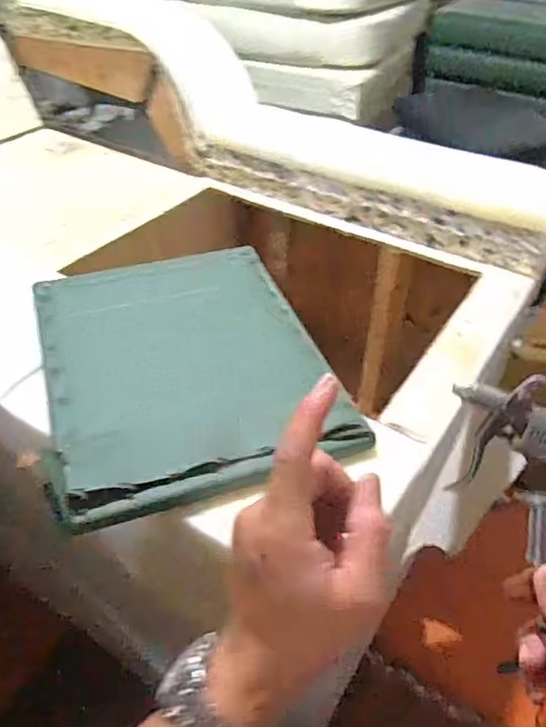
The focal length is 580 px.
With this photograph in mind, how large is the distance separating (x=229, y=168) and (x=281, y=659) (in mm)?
979

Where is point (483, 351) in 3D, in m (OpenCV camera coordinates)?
(0.274, -0.016, 0.759)

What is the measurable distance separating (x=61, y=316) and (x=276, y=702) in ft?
1.436

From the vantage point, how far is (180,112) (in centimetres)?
111.4

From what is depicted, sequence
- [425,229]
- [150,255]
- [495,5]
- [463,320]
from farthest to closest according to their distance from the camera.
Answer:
[495,5]
[150,255]
[425,229]
[463,320]

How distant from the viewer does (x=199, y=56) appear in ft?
3.714

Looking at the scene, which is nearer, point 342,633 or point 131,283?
point 342,633

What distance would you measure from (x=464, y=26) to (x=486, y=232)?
1.359 m

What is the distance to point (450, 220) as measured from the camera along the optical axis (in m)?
0.924

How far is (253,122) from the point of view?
1143 millimetres

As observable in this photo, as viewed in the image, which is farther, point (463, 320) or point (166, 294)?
point (463, 320)

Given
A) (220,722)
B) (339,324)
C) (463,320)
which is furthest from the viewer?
(339,324)

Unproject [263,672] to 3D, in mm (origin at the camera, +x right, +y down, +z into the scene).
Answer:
(-5, 159, 301)

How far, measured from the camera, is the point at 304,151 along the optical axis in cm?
111.1

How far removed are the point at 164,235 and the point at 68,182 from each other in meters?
0.220

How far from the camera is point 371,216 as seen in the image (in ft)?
3.261

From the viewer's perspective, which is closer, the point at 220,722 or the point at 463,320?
the point at 220,722

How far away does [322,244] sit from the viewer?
1362 millimetres

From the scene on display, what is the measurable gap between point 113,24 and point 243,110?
0.941 ft

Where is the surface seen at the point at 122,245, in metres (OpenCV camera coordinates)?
(-0.264, -0.208, 1.025)

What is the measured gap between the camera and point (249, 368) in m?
0.581

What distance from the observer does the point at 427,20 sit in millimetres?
1910

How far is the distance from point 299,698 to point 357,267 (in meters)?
1.152
